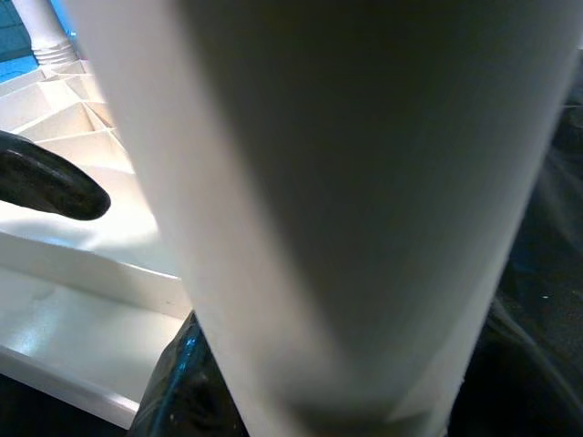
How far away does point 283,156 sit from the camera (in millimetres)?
42

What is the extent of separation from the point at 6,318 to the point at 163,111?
163mm

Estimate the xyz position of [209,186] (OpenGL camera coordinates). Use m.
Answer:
(-0.011, 0.004, -0.047)

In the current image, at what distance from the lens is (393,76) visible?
37mm

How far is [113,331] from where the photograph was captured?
0.153 metres

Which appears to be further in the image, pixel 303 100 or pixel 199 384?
pixel 199 384

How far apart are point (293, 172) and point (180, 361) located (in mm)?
40

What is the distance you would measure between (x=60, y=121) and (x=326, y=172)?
0.959 feet

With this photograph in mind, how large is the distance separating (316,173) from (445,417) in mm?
50

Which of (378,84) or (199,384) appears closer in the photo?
(378,84)

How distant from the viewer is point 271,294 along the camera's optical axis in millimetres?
51

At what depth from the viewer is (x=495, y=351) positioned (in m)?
0.061

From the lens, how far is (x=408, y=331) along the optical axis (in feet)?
0.178

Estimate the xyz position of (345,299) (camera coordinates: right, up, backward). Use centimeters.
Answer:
(0.7, -1.1, -5.0)

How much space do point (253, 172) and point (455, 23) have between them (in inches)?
1.03

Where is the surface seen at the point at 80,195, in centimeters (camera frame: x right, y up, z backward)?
(-8.5, 0.8, -14.7)

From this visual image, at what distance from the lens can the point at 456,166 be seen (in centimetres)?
4.4

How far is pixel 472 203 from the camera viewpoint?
4.7cm

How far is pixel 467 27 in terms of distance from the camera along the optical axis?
0.037m
